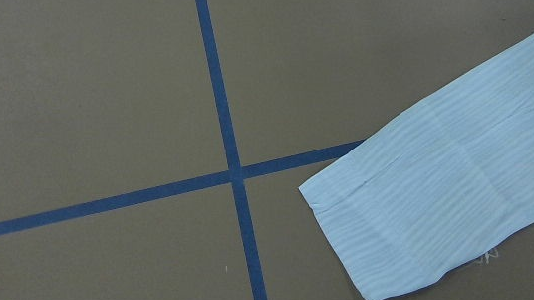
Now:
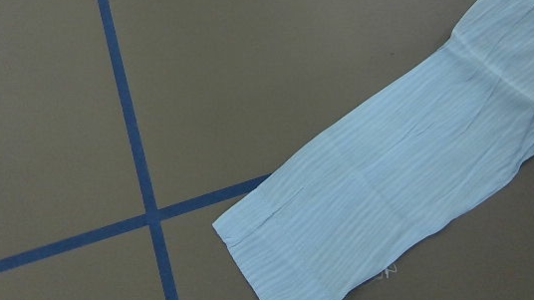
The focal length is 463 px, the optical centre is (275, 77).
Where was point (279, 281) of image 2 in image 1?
[369, 255]
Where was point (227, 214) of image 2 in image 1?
[315, 179]
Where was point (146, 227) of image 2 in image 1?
[229, 185]
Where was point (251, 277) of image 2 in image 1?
[339, 248]
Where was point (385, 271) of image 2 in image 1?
[485, 255]
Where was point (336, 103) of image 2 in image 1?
[438, 69]
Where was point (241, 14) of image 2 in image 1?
out of view
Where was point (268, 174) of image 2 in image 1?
[361, 140]
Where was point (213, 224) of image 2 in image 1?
[300, 188]
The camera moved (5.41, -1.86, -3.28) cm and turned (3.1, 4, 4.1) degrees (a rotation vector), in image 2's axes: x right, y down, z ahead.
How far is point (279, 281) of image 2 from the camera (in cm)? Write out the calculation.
Same point in image 1: (369, 255)
Lens distortion: small
Corrected for the turn = (369, 255) rotated by (-3.1, -4, -4.1) degrees = (351, 276)
Shift in x = 351 − 279 = 72 px
Pixels from centre = 351 − 275 = 76 px
Depth = (focal length × move right − pixels from centre × move ahead) ÷ shift = (463 × 5.41 − 76 × (-3.28)) ÷ 72 = (2504.83 − (-249.28)) ÷ 72 = 2754.11 ÷ 72 = 38.3 cm
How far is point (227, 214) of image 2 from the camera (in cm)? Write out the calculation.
Same point in image 1: (315, 179)
Lens distortion: small
Corrected for the turn = (315, 179) rotated by (-3.1, -4, -4.1) degrees = (291, 203)
Shift in x = 291 − 227 = 64 px
Pixels from centre = 291 − 275 = 16 px
Depth = (focal length × move right − pixels from centre × move ahead) ÷ shift = (463 × 5.41 − 16 × (-3.28)) ÷ 64 = (2504.83 − (-52.48)) ÷ 64 = 2557.31 ÷ 64 = 40.0 cm
